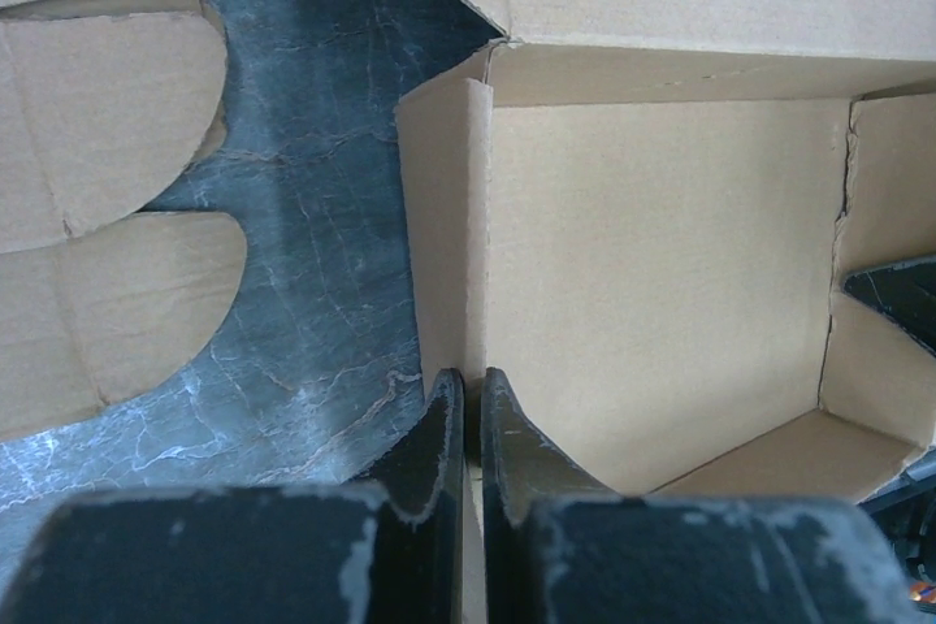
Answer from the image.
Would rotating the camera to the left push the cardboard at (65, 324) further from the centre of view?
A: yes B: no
B
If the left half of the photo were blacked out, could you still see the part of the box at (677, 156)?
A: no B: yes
B
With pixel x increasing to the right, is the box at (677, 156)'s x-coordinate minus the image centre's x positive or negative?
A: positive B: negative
A
